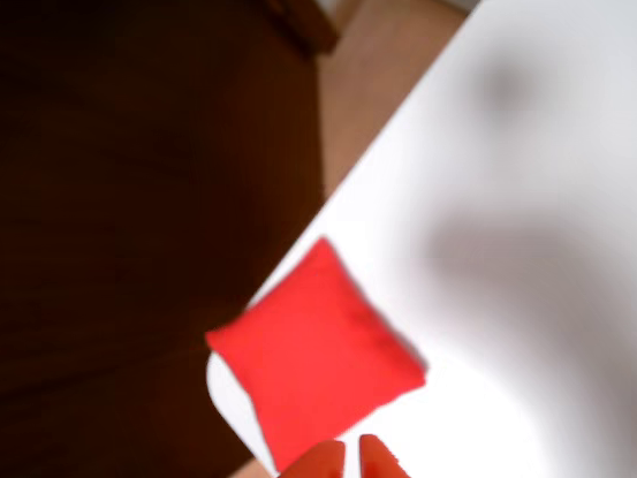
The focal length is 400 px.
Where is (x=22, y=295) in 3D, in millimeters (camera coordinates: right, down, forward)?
(-237, 45, 329)

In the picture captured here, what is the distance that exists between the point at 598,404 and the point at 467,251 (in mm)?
95

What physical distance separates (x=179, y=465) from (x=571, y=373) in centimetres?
42.6

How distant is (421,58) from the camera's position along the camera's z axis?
763mm

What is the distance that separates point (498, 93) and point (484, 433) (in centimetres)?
17.4

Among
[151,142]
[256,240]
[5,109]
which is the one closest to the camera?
[5,109]

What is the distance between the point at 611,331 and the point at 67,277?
0.404 metres

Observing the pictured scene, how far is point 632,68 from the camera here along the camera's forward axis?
19.2 cm

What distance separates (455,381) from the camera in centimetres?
20.3

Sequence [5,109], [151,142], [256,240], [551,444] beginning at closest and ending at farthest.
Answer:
[551,444], [5,109], [151,142], [256,240]

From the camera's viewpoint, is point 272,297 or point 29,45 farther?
point 29,45

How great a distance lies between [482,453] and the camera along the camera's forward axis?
0.197 meters

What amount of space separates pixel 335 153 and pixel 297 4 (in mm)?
271

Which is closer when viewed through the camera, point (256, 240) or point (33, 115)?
point (33, 115)

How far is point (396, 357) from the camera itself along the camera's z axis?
19.6 cm

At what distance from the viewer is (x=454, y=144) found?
211 mm

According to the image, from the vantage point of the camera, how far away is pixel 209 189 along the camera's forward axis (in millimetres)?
537

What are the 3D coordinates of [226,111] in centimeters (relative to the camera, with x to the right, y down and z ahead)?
(-13.1, -18.2, 58.1)

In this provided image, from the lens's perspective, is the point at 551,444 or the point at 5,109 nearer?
the point at 551,444

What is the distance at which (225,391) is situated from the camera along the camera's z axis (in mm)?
251

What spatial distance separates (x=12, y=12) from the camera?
13.32 inches

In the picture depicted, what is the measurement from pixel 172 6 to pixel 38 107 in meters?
0.229

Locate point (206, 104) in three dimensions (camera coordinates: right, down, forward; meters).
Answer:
(-0.149, -0.180, 0.545)
